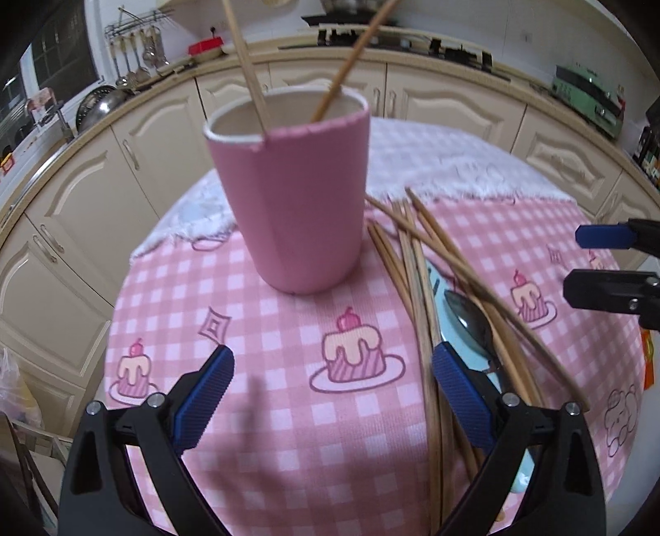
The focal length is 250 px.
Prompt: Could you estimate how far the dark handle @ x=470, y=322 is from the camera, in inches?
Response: 5.5

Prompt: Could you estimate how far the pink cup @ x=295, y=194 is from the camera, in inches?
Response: 4.0

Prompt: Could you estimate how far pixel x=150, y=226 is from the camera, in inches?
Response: 34.1

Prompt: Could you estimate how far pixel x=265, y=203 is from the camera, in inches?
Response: 4.1

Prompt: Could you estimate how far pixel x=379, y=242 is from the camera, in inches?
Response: 7.4

